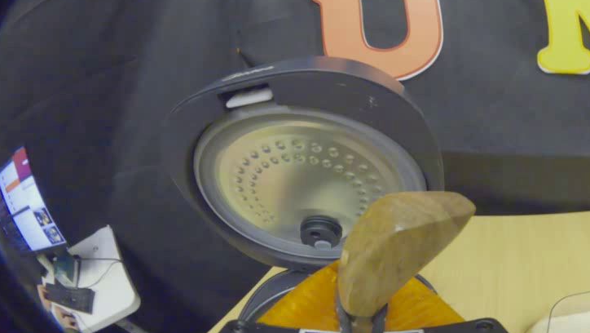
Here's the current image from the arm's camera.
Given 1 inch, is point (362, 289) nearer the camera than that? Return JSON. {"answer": false}
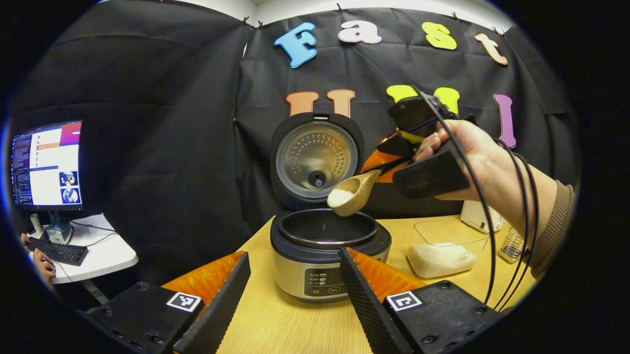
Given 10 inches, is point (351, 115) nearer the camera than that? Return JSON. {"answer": false}
